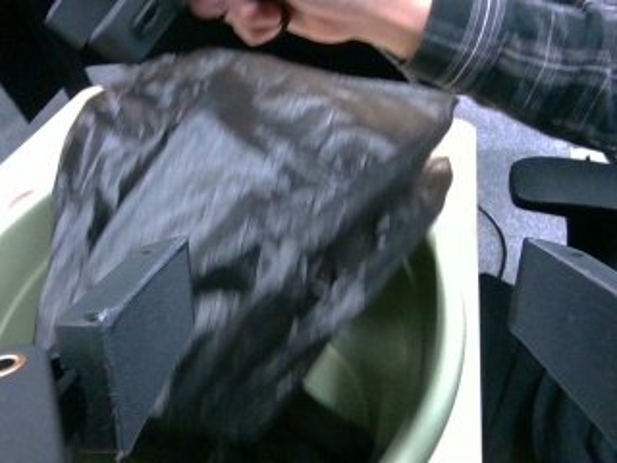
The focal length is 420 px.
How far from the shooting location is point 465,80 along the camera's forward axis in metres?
0.310

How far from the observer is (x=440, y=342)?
14.6 centimetres

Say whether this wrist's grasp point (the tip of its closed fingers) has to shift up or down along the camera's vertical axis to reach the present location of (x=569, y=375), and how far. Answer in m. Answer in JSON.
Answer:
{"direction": "down", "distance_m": 0.022}

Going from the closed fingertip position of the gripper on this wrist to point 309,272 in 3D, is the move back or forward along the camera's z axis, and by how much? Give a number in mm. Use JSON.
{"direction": "forward", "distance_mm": 49}

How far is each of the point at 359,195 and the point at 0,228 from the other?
16.9 centimetres

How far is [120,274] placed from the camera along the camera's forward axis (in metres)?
0.078

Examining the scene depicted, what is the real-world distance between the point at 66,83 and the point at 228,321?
178.9 cm

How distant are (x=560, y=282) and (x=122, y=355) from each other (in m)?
0.083

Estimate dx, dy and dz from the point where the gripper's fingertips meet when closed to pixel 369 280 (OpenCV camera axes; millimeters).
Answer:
(13, 14, 58)

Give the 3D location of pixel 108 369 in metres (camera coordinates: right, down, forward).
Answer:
(-0.031, 0.021, 0.064)

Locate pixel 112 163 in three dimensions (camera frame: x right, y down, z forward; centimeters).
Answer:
(-9.3, -3.3, 19.9)

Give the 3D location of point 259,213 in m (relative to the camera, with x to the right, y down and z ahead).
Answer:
(-0.020, -0.007, 0.168)

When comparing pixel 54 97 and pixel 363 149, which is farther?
pixel 54 97

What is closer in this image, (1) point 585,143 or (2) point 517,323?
(2) point 517,323

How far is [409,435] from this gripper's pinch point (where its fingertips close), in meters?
0.061

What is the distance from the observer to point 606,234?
503 millimetres

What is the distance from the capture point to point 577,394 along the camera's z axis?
7.9cm

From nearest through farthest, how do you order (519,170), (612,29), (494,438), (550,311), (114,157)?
(550,311)
(114,157)
(612,29)
(494,438)
(519,170)

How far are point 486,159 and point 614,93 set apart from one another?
1.253 meters

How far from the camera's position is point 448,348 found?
0.144 metres

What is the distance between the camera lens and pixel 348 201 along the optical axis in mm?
167

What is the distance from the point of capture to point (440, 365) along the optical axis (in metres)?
0.140

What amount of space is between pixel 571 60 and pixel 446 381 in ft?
0.900

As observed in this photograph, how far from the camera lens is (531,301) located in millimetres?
92

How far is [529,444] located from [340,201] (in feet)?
1.217

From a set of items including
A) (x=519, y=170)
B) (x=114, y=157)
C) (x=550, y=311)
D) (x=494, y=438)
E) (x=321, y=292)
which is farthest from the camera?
(x=519, y=170)

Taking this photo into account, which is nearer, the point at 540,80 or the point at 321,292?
the point at 321,292
